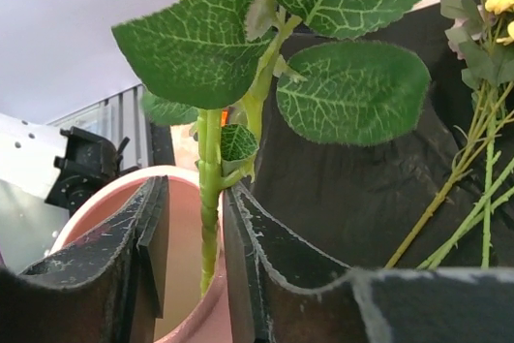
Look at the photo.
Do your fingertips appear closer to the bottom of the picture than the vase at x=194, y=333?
no

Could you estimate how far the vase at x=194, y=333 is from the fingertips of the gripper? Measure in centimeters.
4.9 cm

